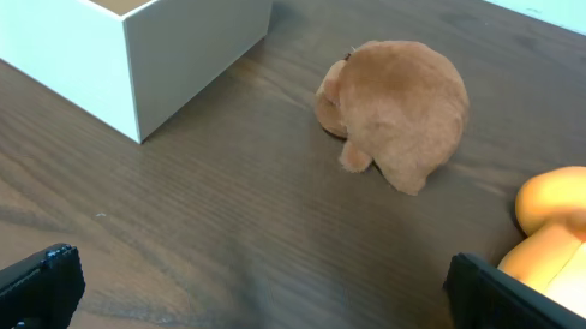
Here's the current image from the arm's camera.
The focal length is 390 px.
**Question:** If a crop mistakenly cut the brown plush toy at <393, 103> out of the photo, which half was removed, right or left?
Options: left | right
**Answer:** right

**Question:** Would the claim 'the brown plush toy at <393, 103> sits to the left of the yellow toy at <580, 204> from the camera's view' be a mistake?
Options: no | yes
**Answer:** no

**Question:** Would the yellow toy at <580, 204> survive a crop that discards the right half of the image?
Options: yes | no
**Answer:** no

